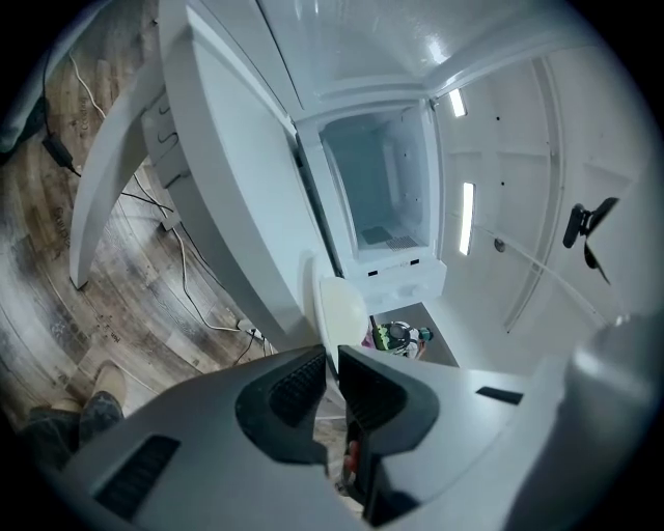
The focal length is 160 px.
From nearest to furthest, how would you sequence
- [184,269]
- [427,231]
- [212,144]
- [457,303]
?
[212,144] < [427,231] < [184,269] < [457,303]

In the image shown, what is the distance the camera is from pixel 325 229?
0.311 metres

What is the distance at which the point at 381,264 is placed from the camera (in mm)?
335

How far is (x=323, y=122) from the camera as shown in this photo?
0.683ft

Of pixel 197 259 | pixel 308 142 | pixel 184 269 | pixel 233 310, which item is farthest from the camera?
pixel 233 310

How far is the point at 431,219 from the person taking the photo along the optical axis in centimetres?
27.6

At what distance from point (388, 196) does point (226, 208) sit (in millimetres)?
506

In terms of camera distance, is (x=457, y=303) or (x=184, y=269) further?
(x=457, y=303)

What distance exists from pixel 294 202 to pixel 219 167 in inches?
4.10

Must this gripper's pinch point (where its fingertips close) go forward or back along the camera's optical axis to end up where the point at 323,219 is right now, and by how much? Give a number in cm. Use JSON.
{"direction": "forward", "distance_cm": 18.0}

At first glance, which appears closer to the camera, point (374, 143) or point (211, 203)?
point (211, 203)

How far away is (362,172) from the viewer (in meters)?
0.435

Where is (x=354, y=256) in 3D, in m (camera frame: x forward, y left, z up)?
(0.313, -0.049, 0.023)

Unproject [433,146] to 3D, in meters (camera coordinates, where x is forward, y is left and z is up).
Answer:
(0.199, -0.177, 0.209)

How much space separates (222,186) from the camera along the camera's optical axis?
0.200ft

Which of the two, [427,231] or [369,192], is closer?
[427,231]

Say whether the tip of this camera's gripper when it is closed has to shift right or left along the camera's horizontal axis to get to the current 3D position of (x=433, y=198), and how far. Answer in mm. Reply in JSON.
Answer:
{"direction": "right", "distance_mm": 188}

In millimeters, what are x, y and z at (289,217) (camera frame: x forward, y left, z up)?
(137, 37, 47)

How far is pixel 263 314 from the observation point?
0.109m

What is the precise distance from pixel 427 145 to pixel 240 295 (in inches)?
13.34

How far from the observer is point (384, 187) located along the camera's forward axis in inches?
17.79

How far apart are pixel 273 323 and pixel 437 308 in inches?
139.02

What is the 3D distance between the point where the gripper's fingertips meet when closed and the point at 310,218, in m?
0.183

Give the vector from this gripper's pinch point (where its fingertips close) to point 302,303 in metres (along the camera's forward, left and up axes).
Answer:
(0.007, 0.029, 0.026)

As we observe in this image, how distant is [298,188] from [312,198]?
0.088m

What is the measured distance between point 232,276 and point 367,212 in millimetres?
490

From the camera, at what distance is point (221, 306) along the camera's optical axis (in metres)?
0.821
